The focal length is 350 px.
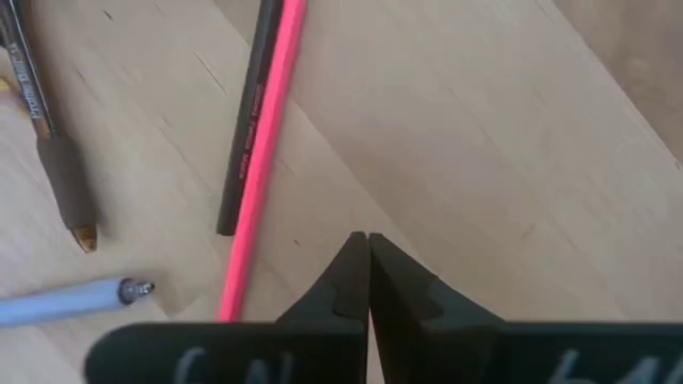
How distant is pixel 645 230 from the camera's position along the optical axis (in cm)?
12.0

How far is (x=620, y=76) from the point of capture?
11.7cm

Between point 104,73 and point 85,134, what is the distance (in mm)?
25

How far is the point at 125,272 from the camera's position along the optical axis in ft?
0.450

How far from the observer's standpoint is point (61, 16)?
130 mm

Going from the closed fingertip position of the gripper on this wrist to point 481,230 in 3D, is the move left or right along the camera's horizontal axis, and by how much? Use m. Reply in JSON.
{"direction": "right", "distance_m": 0.040}

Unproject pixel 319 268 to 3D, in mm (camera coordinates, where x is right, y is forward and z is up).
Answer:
(-8, 131, -29)

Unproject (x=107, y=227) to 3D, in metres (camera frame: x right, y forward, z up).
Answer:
(-0.093, 0.136, -0.015)

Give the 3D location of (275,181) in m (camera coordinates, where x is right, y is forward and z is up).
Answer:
(-0.024, 0.129, 0.003)

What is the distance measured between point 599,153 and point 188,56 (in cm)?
15.1

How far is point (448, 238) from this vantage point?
4.97 inches

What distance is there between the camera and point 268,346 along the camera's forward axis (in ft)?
0.112

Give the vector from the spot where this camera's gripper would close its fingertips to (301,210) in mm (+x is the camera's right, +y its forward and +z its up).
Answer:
(-25, 20, 11)

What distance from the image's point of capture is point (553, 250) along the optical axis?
0.405 ft

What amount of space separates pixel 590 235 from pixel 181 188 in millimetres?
151

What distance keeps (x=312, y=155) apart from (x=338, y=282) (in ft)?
0.217

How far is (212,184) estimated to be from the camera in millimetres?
131

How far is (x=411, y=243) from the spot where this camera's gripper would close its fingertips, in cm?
2.4

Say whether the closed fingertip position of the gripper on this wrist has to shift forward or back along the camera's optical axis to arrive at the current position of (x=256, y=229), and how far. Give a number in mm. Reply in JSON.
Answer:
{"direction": "forward", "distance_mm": 22}

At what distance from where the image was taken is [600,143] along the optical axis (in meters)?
0.119

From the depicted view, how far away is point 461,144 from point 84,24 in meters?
0.147
